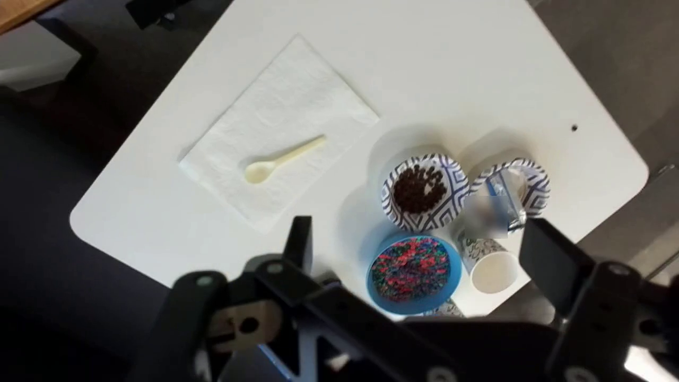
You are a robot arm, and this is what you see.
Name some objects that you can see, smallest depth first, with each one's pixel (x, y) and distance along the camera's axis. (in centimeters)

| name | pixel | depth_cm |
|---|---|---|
| white paper napkin | [299, 98] | 59.7 |
| cream plastic spoon | [257, 172] | 63.9 |
| paper cup | [492, 269] | 65.7 |
| patterned paper bowl | [456, 182] | 65.8 |
| brown beans | [418, 189] | 66.7 |
| patterned paper bowl | [533, 190] | 70.9 |
| paper cup | [449, 308] | 72.0 |
| blue bowl | [419, 306] | 73.3 |

